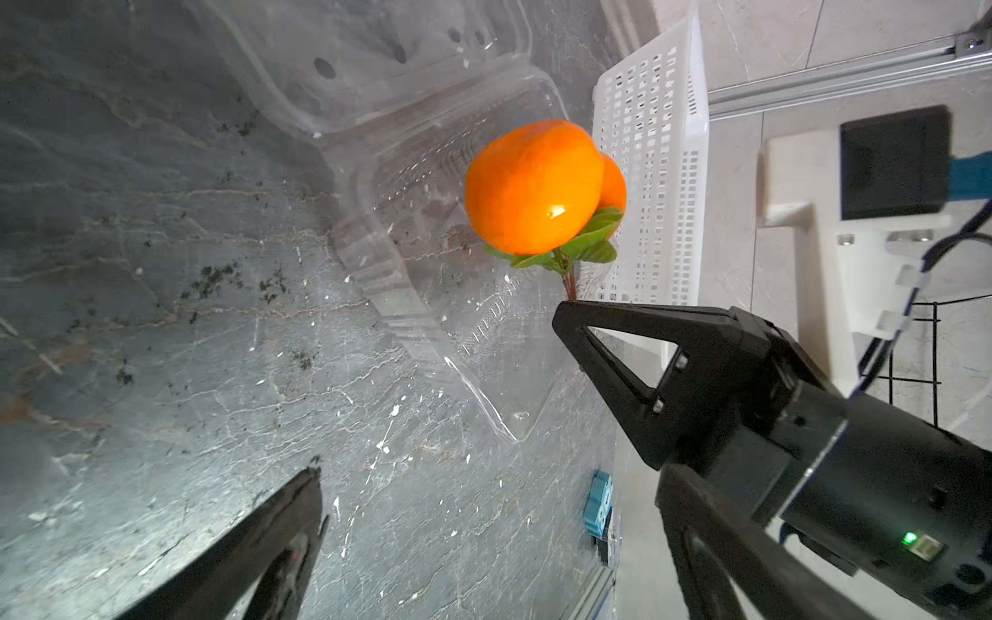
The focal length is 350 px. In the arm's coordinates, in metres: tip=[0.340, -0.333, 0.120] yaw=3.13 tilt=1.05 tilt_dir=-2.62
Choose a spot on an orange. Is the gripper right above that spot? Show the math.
Orange: at (535, 175)
Where the gripper would land: (298, 418)
Offset right in the picture ~ 0.048 m
Offset up in the picture ~ 0.096 m
Picture right, in the arm's axes = (cos(yaw), sin(yaw)) = (cos(3.13), sin(3.13)) = (-1.000, 0.012)
Picture up, in the arm's axes = (-sin(yaw), cos(yaw)) = (-0.012, -1.000)
Move = offset right * picture right + offset up * picture up = 0.048 * (-1.000, 0.012) + 0.096 * (-0.012, -1.000) = (-0.049, -0.095) m
New position = tip + move = (0.340, -0.333) + (-0.049, -0.095) = (0.291, -0.428) m
Distance to move = sqrt((-0.049)**2 + (-0.095)**2) = 0.107 m
Lined up (within 0.02 m)? 0.107 >= 0.02, so no
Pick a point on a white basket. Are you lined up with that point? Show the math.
White basket: at (649, 95)
Where the gripper would land: (298, 418)
Offset right in the picture ~ 0.299 m
Offset up in the picture ~ 0.234 m
Picture right, in the arm's axes = (cos(yaw), sin(yaw)) = (cos(3.13), sin(3.13)) = (-1.000, 0.012)
Picture up, in the arm's axes = (-sin(yaw), cos(yaw)) = (-0.012, -1.000)
Move = offset right * picture right + offset up * picture up = 0.299 * (-1.000, 0.012) + 0.234 * (-0.012, -1.000) = (-0.302, -0.230) m
New position = tip + move = (0.340, -0.333) + (-0.302, -0.230) = (0.038, -0.563) m
Distance to move = sqrt((-0.302)**2 + (-0.230)**2) = 0.380 m
Lined up (within 0.02 m)? 0.380 >= 0.02, so no
